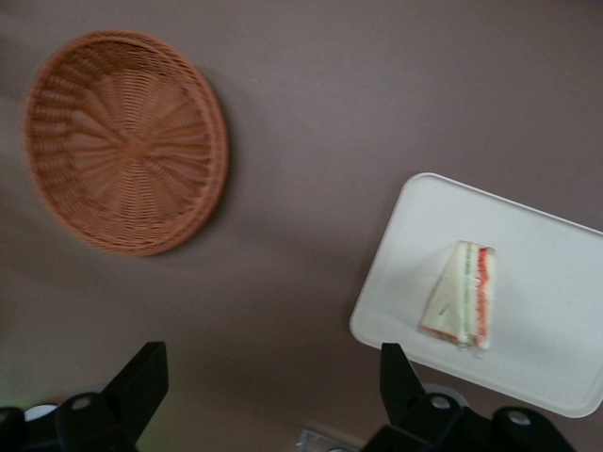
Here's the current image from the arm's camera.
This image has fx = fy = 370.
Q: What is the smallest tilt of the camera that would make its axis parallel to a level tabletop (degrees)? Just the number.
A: 78
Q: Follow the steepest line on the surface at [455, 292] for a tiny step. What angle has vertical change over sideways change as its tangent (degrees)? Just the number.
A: 83
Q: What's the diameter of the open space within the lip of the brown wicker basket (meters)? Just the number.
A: 0.27
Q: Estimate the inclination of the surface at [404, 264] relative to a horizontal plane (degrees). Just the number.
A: 1
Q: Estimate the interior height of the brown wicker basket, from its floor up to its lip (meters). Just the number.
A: 0.05
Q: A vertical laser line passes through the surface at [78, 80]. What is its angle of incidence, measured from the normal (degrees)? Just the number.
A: 54
